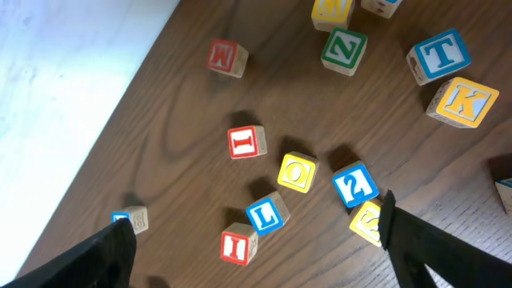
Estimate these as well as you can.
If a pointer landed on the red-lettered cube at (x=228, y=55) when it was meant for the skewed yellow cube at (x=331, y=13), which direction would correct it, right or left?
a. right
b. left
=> a
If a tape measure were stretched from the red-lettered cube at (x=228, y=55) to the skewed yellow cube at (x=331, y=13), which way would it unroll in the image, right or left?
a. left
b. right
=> b
